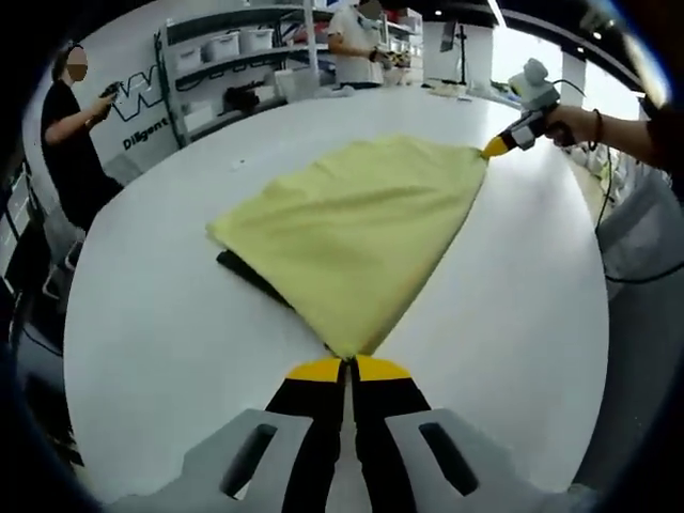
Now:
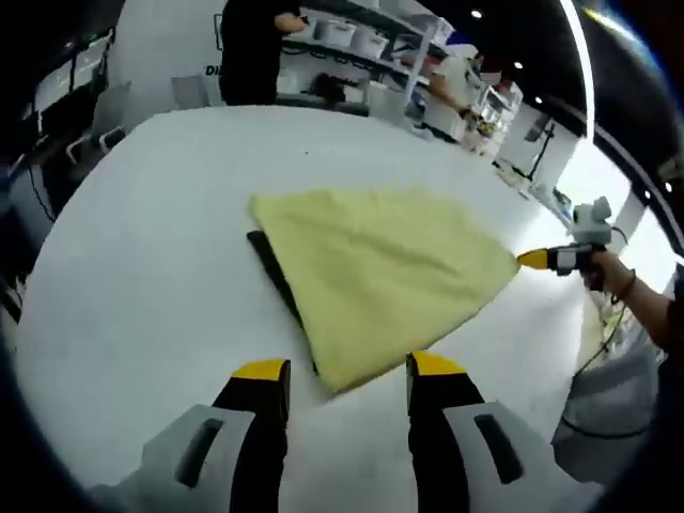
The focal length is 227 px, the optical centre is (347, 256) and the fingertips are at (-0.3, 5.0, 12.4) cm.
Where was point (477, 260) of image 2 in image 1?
[444, 170]
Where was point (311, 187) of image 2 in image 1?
[259, 188]
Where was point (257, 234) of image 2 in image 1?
[224, 254]
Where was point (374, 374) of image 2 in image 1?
[389, 325]
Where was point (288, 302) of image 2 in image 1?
[276, 298]
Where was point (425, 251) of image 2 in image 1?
[391, 186]
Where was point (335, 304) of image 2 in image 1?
[319, 275]
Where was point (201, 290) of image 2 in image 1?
[198, 329]
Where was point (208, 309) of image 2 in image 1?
[211, 342]
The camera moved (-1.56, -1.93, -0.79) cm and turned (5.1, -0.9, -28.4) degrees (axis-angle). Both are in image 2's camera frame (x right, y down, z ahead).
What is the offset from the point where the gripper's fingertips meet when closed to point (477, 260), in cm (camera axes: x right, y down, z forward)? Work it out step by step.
In image 1: (444, 170)
Lens distortion: too large to triangulate
Depth ≈ 28.4 cm
Right of the camera ≈ 18.3 cm
Down from the camera ≈ 0.5 cm
From the fingertips = (right, down, depth) − fingertips = (18.3, 0.5, 28.4) − (-0.3, 5.0, 12.4) = (18.6, -4.5, 16.0) cm
Between the fingers? no
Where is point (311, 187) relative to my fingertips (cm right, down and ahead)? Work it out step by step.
In image 1: (259, 188)
Lens distortion: too large to triangulate
Depth ≈ 31.0 cm
Right of the camera ≈ -5.1 cm
Down from the camera ≈ -9.8 cm
From the fingertips = (right, down, depth) − fingertips = (-5.1, -9.8, 31.0) − (-0.3, 5.0, 12.4) = (-4.8, -14.8, 18.6) cm
Between the fingers? no
